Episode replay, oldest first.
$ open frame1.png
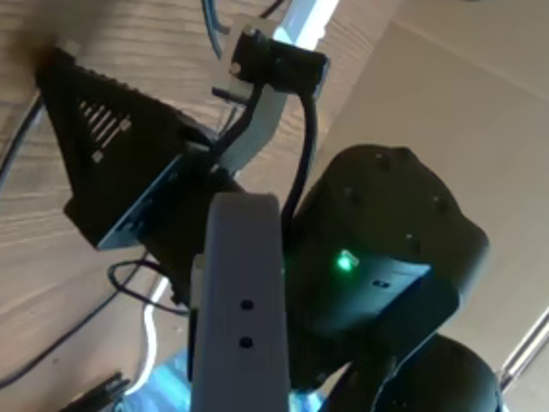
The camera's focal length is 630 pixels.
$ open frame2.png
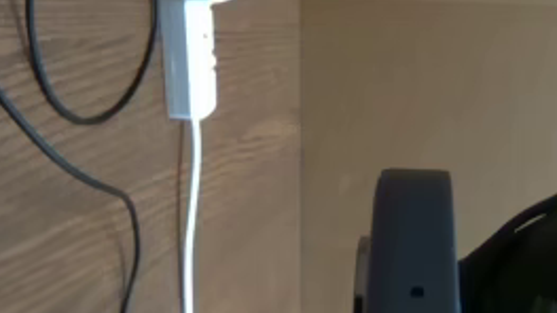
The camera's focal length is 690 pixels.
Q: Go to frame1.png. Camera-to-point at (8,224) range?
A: Around 14.9 inches
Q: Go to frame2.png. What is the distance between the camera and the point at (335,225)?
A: Around 42.1 inches
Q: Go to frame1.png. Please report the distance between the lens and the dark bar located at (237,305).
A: Around 3.4 inches
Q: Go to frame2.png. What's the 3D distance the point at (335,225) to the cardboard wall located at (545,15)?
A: Around 17.1 inches
